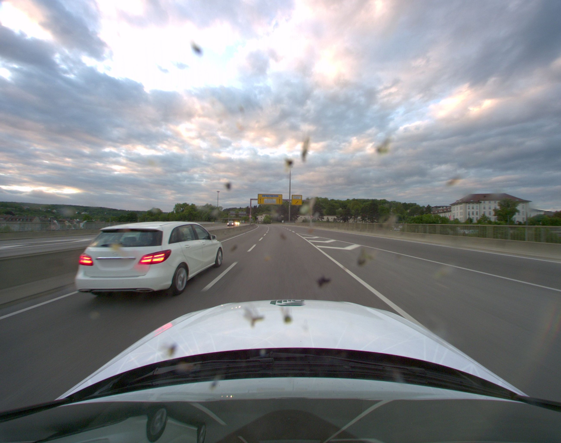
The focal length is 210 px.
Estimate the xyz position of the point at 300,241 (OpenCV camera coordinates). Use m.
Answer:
(1.19, 1.53, 15.31)

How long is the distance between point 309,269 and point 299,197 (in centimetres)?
4368

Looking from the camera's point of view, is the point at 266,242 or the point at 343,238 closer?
the point at 266,242

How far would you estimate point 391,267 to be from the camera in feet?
22.4

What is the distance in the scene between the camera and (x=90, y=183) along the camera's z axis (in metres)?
3.12

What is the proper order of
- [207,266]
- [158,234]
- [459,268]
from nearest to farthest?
1. [158,234]
2. [207,266]
3. [459,268]

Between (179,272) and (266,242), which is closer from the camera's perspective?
(179,272)

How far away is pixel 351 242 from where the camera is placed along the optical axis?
14484mm

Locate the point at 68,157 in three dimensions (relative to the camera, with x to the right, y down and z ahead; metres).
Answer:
(-3.19, -0.91, 3.10)

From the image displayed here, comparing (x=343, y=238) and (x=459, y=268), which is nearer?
(x=459, y=268)

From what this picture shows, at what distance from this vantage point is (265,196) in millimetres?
49148

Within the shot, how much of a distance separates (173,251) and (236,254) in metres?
5.58

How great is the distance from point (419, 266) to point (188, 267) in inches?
271

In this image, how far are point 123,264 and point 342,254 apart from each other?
797 centimetres

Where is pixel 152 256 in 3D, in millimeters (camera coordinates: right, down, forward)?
(-2270, 621, 3598)

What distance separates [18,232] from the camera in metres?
6.65

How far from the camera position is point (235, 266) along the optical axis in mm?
7146

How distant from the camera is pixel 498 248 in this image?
994 cm

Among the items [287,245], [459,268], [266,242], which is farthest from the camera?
[266,242]

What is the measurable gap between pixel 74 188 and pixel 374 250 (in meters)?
10.7

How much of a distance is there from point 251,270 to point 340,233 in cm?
2039

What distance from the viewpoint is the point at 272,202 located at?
49247 mm

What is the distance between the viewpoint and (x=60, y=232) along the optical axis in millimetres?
3165
